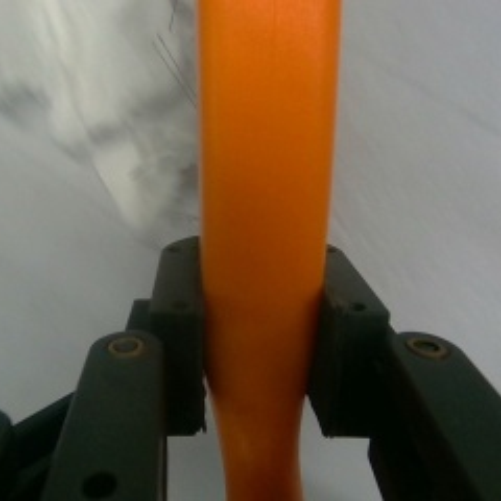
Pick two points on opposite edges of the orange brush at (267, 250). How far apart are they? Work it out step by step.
True span ≈ 2.2 cm
Opposite edges: (201, 250), (324, 250)
Span in the image = 324 - 201 = 123 px
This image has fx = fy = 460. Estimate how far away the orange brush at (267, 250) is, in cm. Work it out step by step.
Depth = focal length * true span / span in the image = 460 * 2.2 / 123 = 8.2 cm
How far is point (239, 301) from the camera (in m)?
0.082
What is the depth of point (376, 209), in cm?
14.7
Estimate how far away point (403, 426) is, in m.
0.066
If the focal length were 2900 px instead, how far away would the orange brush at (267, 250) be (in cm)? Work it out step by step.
Depth = focal length * true span / span in the image = 2900 * 2.2 / 123 = 51.9 cm
